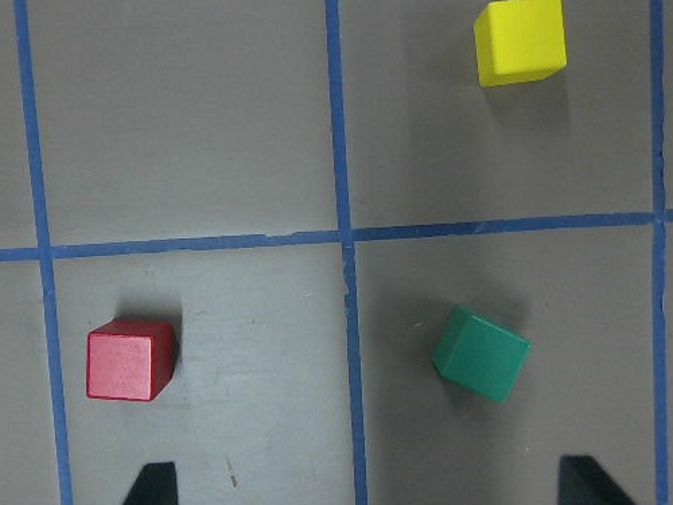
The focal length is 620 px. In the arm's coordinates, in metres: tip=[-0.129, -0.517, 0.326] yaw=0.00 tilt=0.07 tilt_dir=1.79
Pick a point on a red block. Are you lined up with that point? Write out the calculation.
Red block: pixel (129, 353)
Where the gripper would land: (341, 304)
Offset right in the image ≈ -0.153 m
Offset up in the image ≈ -0.026 m
Image right, in the arm's axes = (cos(yaw), sin(yaw)) = (cos(0.00), sin(0.00)) = (1.000, 0.000)
Image up, in the arm's axes = (-sin(yaw), cos(yaw)) = (0.000, 1.000)
Move = offset right · image right + offset up · image up = -0.153 · (1.000, 0.000) + (-0.026) · (0.000, 1.000) = (-0.153, -0.026) m
New position = tip + move = (-0.129, -0.517) + (-0.153, -0.026) = (-0.282, -0.543) m
Distance to move = √((-0.153)² + (-0.026)²) = 0.155 m
Lined up (within 0.02 m)? 0.155 ≥ 0.02, so no
